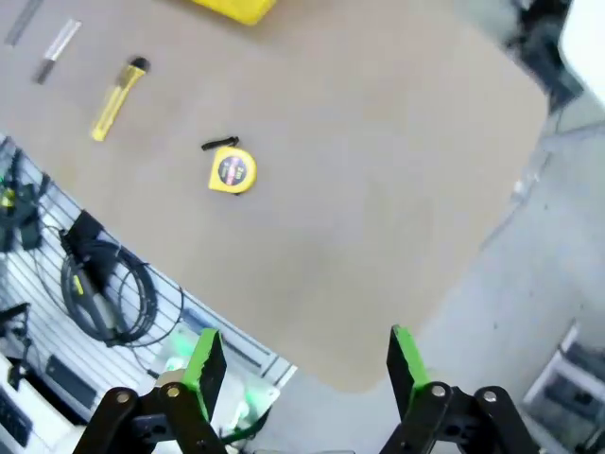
> Could you estimate how far the surface at (173,337) is from the camera? In m, please.
About 0.732 m.
> Report the depth value at the surface at (552,421). In m, please.
Roughly 1.166 m.
> The knife @ (117,99): more than 0.3 m from the lens or not? (Y/N)
Y
> which one closer to camera, the surface at (102,273) or the surface at (343,193)?
the surface at (343,193)
> If you stretched a string from the knife @ (117,99) straight to the surface at (481,83), how long would it be? In m, please.
They're about 0.574 m apart.
> What's the camera's distance to the surface at (575,297)? In m, please.
Looks like 1.314 m.
> What's the camera depth reading for the surface at (481,83)? In m, please.
Its depth is about 0.417 m.
> i need the depth for the surface at (240,148)
In m, please.
Looks like 0.475 m.
